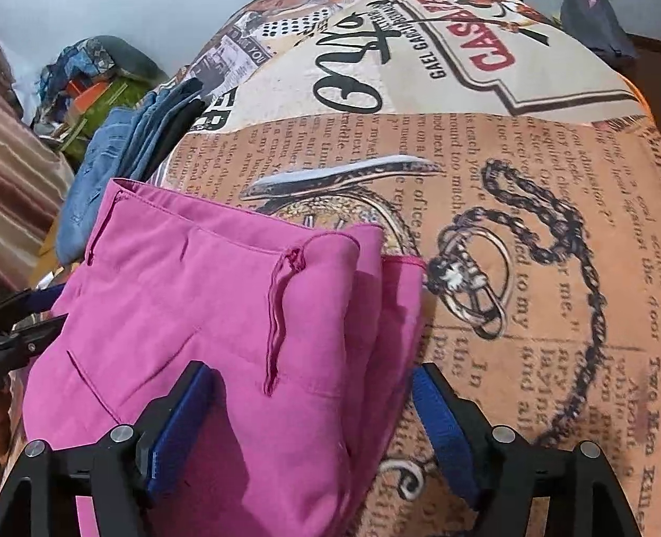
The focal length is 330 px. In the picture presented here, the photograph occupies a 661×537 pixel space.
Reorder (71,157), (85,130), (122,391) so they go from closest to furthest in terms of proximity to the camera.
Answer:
(122,391), (85,130), (71,157)

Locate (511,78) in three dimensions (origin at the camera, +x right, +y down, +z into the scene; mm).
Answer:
(139, -145, 189)

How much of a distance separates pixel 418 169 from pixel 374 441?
0.150m

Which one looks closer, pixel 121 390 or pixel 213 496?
pixel 213 496

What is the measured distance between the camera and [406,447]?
99 mm

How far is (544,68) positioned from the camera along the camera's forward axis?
182 mm

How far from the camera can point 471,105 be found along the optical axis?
0.195 meters

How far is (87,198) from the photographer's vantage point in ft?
1.099

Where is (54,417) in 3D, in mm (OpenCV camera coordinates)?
(-130, 69, 101)

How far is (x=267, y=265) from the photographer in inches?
4.68

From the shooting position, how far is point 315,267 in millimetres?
106

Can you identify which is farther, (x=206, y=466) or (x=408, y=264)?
(x=408, y=264)

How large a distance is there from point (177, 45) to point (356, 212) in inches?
67.75

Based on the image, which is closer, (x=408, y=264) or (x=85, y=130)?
(x=408, y=264)

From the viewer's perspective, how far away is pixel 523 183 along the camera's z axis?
15.9 cm

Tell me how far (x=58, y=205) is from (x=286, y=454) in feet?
6.397

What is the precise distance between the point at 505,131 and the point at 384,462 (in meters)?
0.200

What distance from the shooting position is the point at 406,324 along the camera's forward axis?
118 mm

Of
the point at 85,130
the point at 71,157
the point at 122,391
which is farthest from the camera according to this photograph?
the point at 71,157

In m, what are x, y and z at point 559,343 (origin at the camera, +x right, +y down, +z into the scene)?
(0.096, 0.029, 0.109)

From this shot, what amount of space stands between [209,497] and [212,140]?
0.274 m

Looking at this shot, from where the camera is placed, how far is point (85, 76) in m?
1.087

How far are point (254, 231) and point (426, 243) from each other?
82mm
